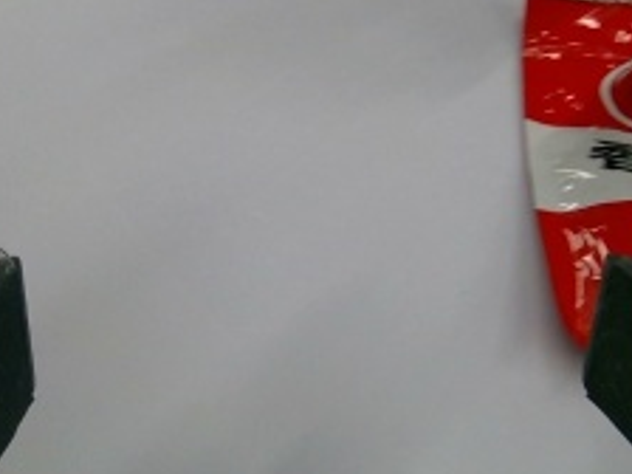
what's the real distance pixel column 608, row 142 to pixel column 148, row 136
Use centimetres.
19.3 centimetres
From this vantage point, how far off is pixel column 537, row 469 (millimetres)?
180 millimetres
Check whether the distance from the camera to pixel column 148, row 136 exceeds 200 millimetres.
Yes
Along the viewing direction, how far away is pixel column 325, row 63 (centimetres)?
30.7 centimetres
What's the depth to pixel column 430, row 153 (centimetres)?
26.6 centimetres
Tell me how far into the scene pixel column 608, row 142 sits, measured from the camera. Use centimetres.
26.6 centimetres
